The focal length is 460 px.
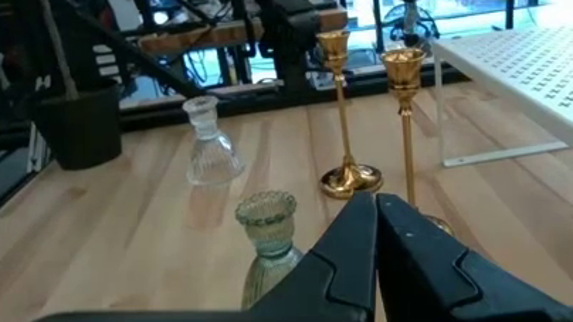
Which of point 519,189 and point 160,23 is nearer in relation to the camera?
point 519,189

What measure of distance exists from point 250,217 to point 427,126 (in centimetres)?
38.5

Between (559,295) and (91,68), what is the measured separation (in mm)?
672

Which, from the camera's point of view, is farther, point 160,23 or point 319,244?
point 160,23

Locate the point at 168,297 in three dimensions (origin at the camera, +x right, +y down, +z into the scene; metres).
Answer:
(-0.090, 0.105, 0.373)

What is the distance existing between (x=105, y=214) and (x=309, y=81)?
39.0 centimetres

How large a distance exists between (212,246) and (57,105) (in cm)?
33.2

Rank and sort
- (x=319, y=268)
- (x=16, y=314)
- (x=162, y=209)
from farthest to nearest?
(x=162, y=209)
(x=16, y=314)
(x=319, y=268)

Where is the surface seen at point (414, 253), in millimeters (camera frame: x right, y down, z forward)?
(21, 15, 74)

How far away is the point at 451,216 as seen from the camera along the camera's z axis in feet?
1.32

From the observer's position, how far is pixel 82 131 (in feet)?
2.10

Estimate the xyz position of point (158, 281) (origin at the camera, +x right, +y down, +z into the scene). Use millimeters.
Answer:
(-102, 97, 393)

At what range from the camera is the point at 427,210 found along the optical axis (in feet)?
1.37

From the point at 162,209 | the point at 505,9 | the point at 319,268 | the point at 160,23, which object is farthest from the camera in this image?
the point at 505,9

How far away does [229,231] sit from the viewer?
0.44 meters

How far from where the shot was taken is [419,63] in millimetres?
319

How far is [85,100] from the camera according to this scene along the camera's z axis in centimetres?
62.8

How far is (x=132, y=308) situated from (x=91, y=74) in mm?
451

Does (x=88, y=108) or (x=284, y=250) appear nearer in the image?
(x=284, y=250)

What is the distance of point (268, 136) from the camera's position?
65.4 cm

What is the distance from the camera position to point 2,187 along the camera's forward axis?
631 mm

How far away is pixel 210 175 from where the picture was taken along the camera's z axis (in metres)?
0.55

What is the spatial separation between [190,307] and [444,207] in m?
0.23
